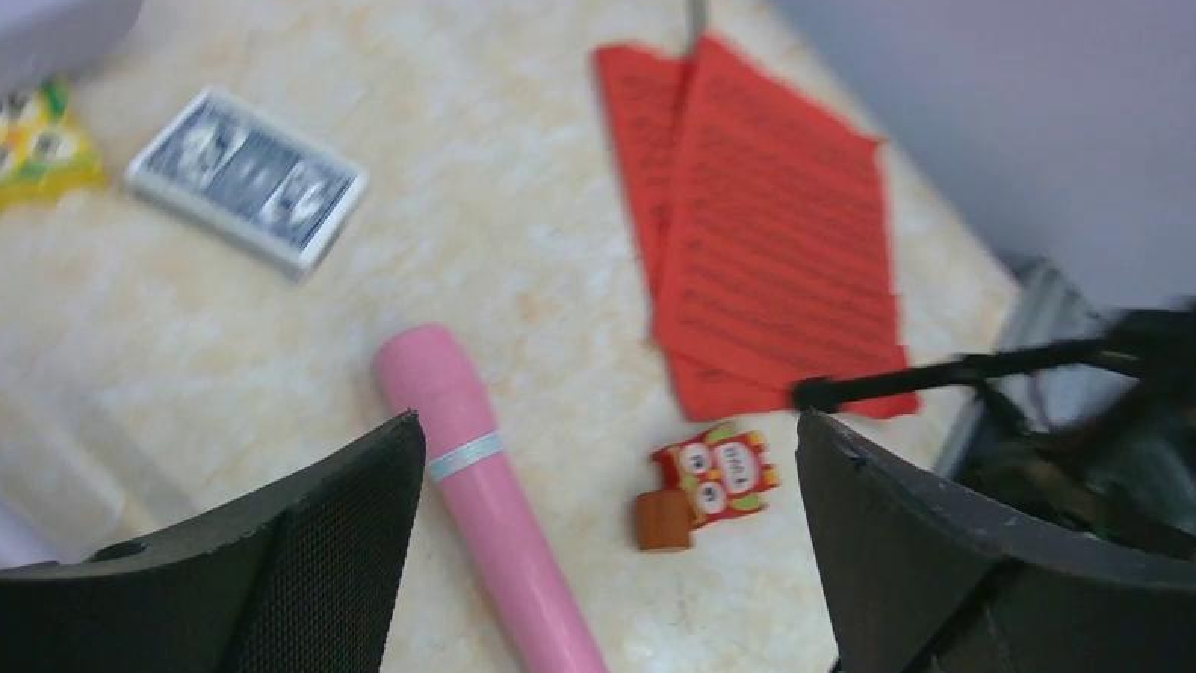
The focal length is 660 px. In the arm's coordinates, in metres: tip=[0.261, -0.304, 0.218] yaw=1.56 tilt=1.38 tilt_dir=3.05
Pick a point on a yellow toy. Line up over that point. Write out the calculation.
Yellow toy: pixel (27, 155)
Going straight down, the gripper lands at: (442, 567)
Gap right in the image ≈ -0.207 m
Gap up in the image ≈ 0.153 m
Image right, in the arm's axes = (cos(yaw), sin(yaw)) = (cos(1.56), sin(1.56)) = (0.011, 1.000)
Image up, in the arm's axes = (-sin(yaw), cos(yaw)) = (-1.000, 0.011)
Move = gap right × image right + gap up × image up = -0.207 × (0.011, 1.000) + 0.153 × (-1.000, 0.011) = (-0.155, -0.205) m
Target = tip + move = (0.261, -0.304) + (-0.155, -0.205) = (0.106, -0.509) m
Distance to move = √((-0.155)² + (-0.205)²) = 0.257 m
Lined up already (within 0.02 m)? 0.257 ≥ 0.02, so no
